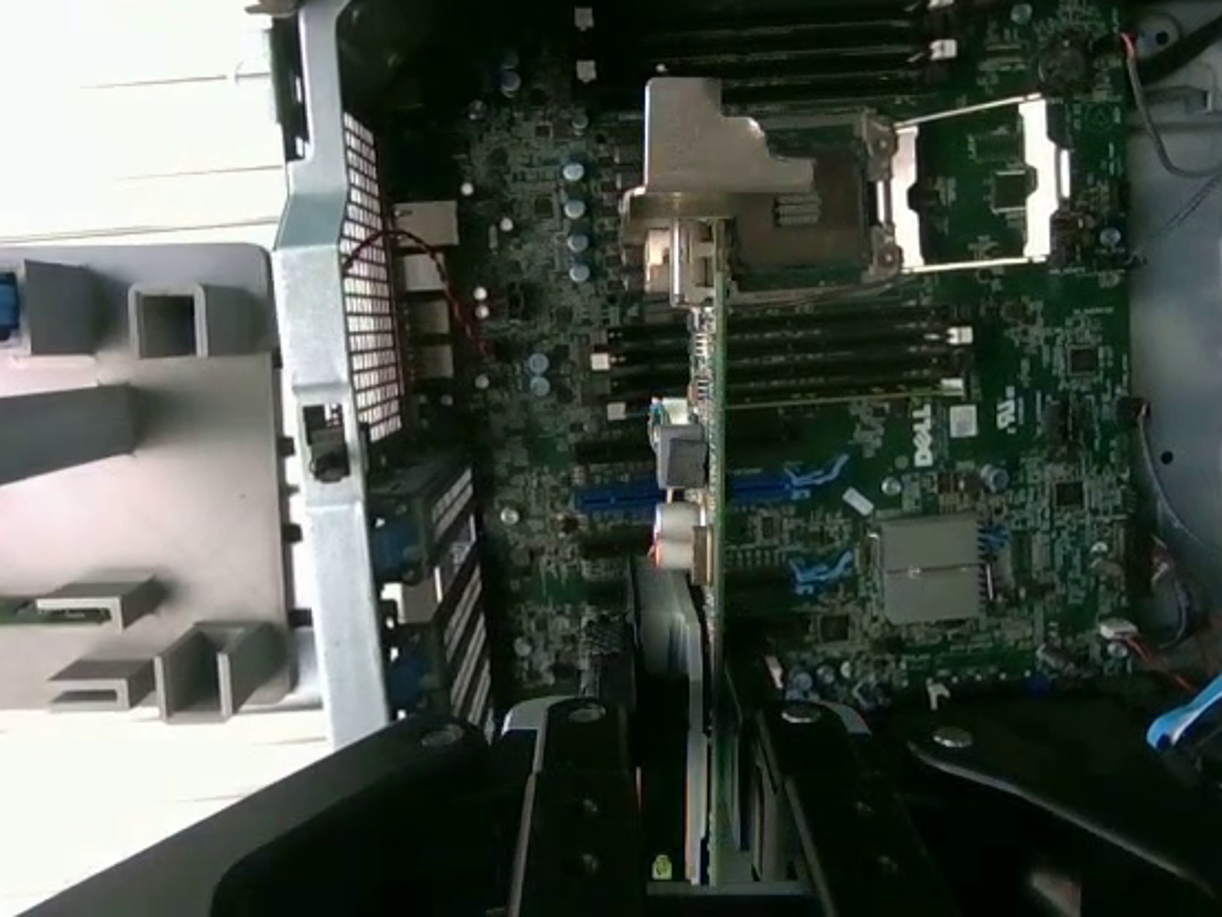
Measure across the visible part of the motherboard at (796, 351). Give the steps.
Physical size ≈ 28.8 cm
Edge pixels: (455, 371), (1125, 332)
Size in the image = √((1125 - 455)² + (371 - 332)²) = 671 px
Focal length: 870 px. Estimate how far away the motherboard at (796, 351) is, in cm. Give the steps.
Depth = focal length × physical size / size in the image = 870 × 28.8 / 671 = 37.3 cm
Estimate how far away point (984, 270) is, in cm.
36.9
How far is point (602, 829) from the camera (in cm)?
8.0
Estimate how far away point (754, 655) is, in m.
0.133
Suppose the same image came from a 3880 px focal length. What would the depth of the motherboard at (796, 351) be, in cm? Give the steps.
Depth = focal length × physical size / size in the image = 3880 × 28.8 / 671 = 166.5 cm
